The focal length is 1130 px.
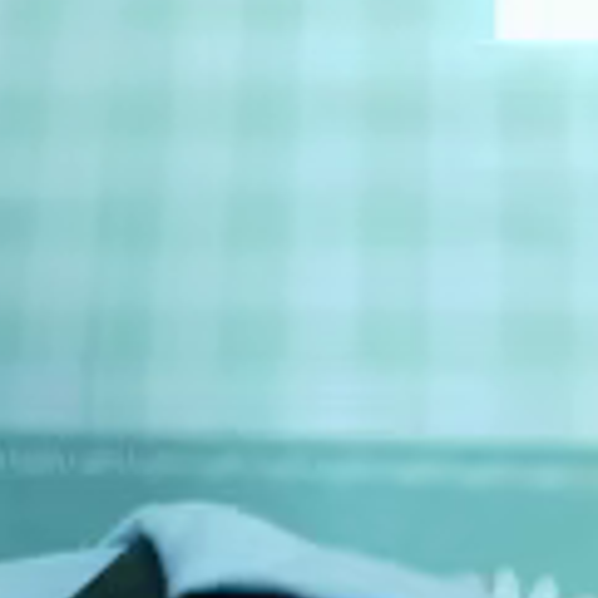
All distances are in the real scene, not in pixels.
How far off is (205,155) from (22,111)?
12.5 centimetres

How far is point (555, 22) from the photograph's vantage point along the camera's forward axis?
73.6cm

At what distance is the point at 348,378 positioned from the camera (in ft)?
2.14

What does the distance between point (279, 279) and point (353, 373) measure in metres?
0.07

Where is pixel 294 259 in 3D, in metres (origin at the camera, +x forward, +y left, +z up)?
(0.684, 0.003, 0.024)

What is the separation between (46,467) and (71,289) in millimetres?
112

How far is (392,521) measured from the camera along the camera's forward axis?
618mm

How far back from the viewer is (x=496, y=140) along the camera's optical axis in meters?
0.71

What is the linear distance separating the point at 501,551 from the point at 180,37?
38.0cm

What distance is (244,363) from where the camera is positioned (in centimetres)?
65.9

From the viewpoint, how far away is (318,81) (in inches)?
28.68

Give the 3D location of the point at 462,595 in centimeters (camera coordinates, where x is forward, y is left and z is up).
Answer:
(60.2, -8.5, -15.6)

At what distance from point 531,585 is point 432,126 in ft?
0.92

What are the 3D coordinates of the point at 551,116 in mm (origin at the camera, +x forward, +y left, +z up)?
(713, -151, 110)

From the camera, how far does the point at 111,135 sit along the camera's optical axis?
717 millimetres

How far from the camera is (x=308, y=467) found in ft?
2.07

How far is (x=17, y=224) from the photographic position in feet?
2.28

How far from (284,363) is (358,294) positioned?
61mm
